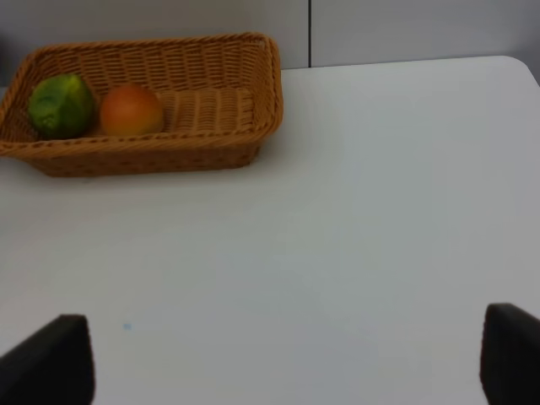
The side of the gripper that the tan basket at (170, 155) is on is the left.
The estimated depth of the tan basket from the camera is 509 millimeters.
